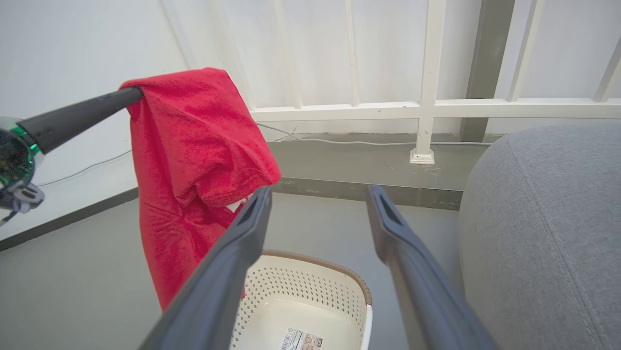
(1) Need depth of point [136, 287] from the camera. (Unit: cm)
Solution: About 64.2cm
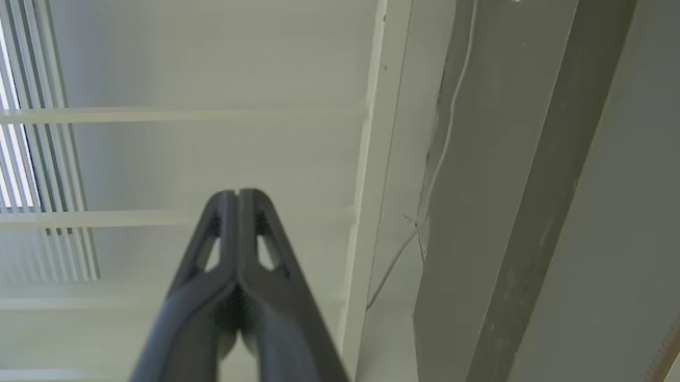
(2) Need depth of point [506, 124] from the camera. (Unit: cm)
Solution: About 73.8cm
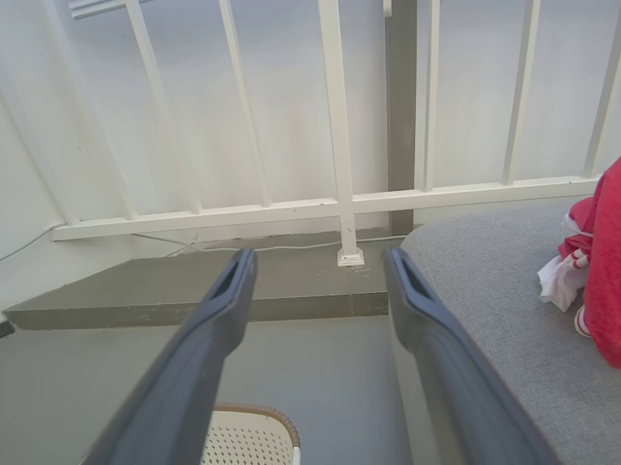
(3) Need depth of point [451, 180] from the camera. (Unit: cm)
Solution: About 98.2cm
